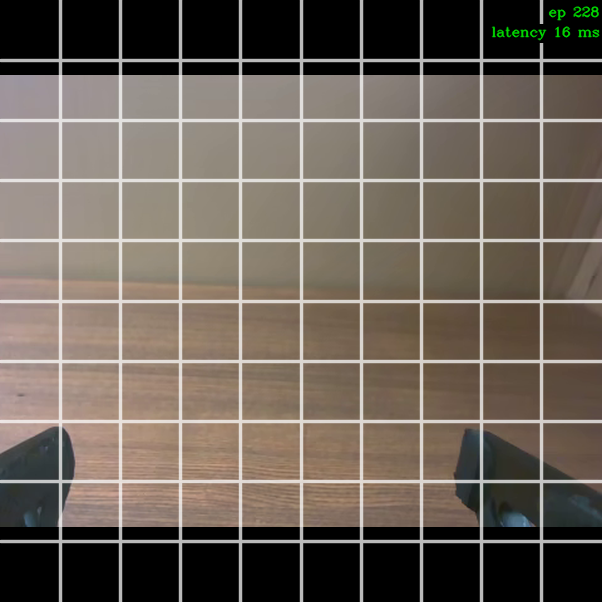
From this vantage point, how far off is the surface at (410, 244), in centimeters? 64
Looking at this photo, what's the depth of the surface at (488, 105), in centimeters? 56
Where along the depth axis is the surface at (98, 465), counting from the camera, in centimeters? 30
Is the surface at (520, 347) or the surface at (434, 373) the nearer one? surface at (434, 373)
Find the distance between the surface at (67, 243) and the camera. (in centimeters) 58
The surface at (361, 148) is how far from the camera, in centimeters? 57
